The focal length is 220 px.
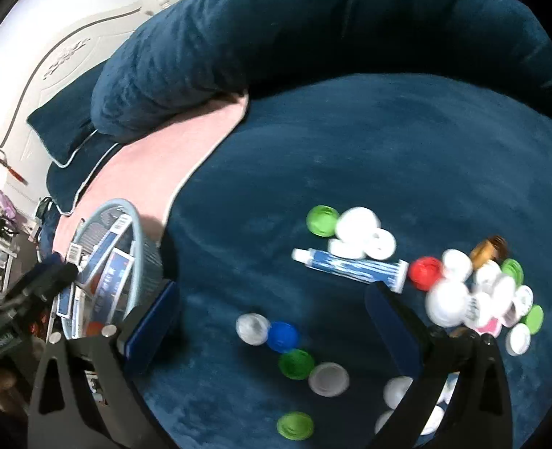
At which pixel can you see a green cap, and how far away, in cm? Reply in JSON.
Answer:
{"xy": [322, 220], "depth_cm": 21.9}

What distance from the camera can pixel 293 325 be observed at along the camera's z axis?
0.625 feet

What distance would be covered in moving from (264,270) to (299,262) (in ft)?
0.125

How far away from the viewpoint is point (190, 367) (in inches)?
8.02

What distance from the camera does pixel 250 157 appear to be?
32.6 centimetres

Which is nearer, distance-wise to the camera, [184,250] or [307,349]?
[307,349]

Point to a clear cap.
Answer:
(252, 328)

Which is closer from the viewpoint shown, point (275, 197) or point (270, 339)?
point (270, 339)

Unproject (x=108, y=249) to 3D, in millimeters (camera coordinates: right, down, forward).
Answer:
(-217, 33, 228)

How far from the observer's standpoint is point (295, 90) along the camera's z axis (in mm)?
387

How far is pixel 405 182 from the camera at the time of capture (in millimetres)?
221

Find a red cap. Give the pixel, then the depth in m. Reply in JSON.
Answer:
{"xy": [424, 273], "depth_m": 0.159}

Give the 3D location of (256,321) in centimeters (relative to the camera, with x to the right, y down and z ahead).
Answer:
(-1.8, 9.0, 19.3)

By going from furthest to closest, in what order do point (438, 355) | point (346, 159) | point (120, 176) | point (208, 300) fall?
point (120, 176) > point (346, 159) > point (208, 300) > point (438, 355)

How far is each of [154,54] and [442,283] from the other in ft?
2.043

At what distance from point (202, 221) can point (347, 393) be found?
264 mm

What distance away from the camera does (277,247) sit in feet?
0.770

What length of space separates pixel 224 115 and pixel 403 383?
52.0cm

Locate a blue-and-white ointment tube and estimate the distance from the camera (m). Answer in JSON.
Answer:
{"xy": [353, 269], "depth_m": 0.179}

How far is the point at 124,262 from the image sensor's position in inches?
7.95

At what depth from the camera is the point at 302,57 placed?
319mm
